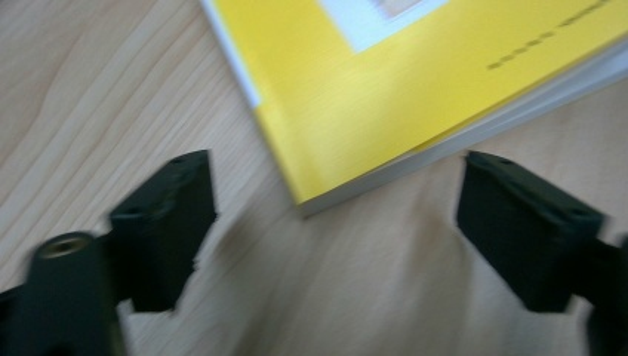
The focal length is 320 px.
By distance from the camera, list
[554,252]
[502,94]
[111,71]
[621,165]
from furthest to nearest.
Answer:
[111,71] → [621,165] → [502,94] → [554,252]

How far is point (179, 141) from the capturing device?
0.123 m

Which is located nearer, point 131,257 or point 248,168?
point 131,257

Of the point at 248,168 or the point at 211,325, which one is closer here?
the point at 211,325

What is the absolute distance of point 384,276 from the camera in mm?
101

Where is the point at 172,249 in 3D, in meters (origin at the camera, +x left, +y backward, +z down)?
(0.031, -0.071, 0.016)

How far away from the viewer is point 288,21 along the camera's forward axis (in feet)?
0.386

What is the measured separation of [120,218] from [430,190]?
93 millimetres

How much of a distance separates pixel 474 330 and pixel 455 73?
3.02 inches

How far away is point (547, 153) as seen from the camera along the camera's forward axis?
4.61 inches

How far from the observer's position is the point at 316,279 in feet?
0.331

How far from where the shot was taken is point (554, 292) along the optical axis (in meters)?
0.067

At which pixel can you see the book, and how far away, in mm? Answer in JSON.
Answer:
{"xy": [385, 95], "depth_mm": 101}

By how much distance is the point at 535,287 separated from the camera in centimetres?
6.8

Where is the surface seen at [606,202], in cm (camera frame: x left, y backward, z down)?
(-10.0, -10.9, 0.8)

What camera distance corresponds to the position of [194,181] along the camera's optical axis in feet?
0.270

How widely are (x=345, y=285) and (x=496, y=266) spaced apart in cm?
4.3
